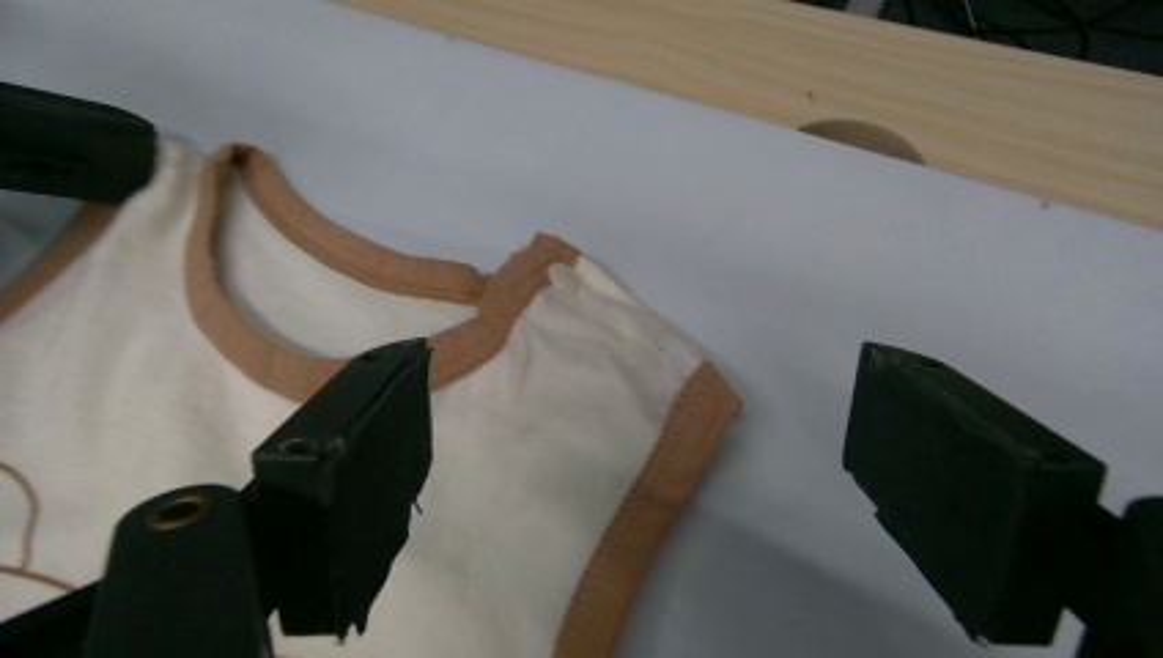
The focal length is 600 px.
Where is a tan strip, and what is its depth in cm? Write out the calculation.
Pixel: (703, 409)
Edges: (624, 506), (668, 528)
Size in pixels = √((668 - 624)² + (528 - 506)²) = 49 px
Physical size ≈ 1.0 cm
Depth = focal length × physical size / size in pixels = 600 × 1.0 / 49 = 12.2 cm
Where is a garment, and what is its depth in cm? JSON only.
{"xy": [196, 308], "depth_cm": 16.6}
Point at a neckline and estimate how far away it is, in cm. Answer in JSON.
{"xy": [283, 371], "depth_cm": 15.2}
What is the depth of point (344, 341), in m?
0.16
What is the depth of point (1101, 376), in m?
0.13
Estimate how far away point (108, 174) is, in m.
0.18
